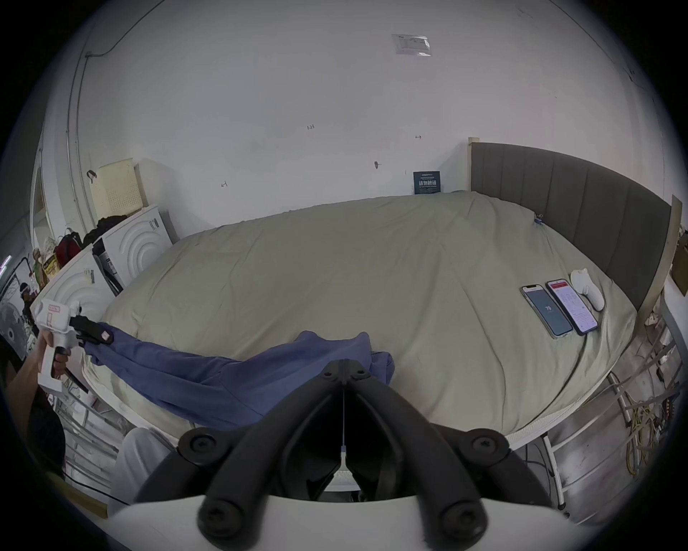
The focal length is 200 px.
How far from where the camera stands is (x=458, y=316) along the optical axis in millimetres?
315

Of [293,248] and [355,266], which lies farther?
[293,248]

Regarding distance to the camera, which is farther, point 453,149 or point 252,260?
point 453,149

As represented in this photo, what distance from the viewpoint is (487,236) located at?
509mm

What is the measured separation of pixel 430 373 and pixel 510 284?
0.936ft

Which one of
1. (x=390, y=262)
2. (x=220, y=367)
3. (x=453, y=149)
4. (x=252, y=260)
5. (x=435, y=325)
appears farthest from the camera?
(x=453, y=149)

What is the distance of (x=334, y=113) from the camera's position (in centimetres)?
90.1

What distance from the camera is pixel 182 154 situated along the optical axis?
0.954 m

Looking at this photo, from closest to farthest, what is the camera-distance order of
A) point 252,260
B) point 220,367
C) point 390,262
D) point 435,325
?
point 220,367 < point 435,325 < point 390,262 < point 252,260

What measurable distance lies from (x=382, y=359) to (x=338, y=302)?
0.162m

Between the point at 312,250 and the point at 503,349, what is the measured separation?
0.532 m

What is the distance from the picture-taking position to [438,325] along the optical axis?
31.0 cm

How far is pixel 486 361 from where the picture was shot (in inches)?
9.27

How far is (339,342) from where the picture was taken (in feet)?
0.997

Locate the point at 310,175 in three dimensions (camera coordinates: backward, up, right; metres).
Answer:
(-1.104, 0.590, -0.201)

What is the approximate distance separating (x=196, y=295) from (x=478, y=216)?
0.979 meters

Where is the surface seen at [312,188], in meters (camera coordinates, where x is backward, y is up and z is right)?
(-1.146, 0.522, -0.191)

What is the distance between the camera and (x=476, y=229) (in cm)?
55.3

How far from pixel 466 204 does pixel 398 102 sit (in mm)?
710

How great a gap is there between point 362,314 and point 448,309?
159 millimetres

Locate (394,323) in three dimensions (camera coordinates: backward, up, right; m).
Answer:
(-0.331, -0.081, 0.085)

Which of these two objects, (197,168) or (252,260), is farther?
(197,168)

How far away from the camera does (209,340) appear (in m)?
0.349
